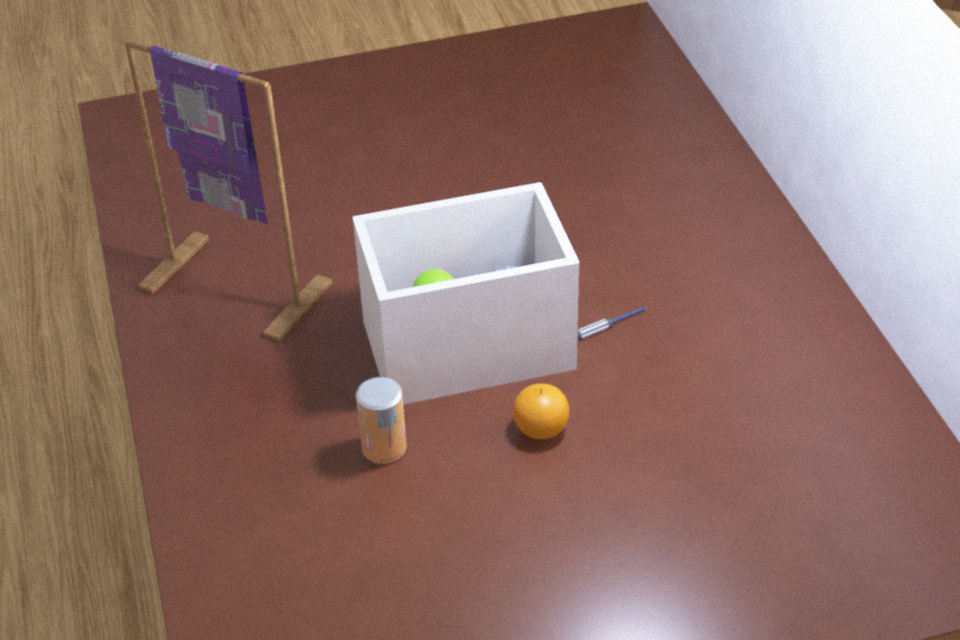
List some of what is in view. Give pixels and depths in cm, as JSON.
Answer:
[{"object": "can", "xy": [381, 420], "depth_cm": 222.9}]

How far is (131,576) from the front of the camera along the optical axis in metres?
3.19

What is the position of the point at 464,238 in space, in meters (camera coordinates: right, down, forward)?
(-0.024, -0.128, 2.445)

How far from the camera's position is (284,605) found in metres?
2.11

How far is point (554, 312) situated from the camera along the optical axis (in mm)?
2339

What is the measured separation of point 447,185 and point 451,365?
532mm

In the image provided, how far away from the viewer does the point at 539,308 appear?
2326 millimetres

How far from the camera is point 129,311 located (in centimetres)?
256.1

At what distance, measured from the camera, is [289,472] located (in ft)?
7.51

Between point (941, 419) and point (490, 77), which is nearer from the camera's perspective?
point (941, 419)

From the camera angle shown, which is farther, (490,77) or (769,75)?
(490,77)

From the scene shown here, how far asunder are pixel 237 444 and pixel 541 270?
527mm

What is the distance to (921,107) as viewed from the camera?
7.223 feet

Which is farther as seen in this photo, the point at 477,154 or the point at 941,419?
the point at 477,154

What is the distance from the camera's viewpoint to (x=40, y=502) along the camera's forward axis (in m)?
3.35

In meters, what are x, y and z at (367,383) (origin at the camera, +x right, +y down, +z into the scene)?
(-0.163, 0.092, 2.249)

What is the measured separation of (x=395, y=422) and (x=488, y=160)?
0.75 metres

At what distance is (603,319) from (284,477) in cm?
57.9
